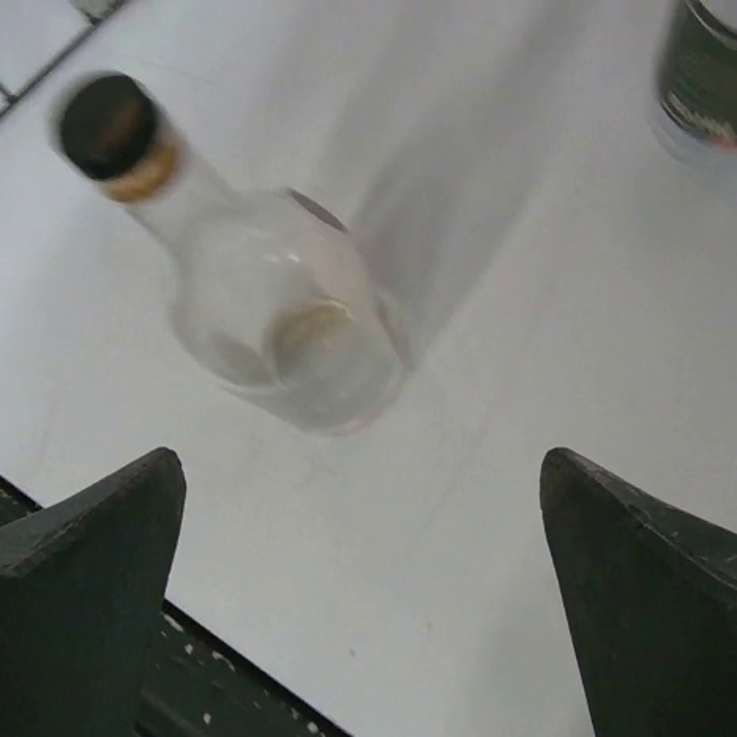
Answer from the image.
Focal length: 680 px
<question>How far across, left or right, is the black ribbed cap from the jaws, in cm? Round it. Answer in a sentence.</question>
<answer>The left/right gap between the gripper fingers and the black ribbed cap measures 7 centimeters to the left.</answer>
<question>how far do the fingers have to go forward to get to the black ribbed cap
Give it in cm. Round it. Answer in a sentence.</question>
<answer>To be level with the black ribbed cap, the gripper must still advance 9 centimeters.</answer>
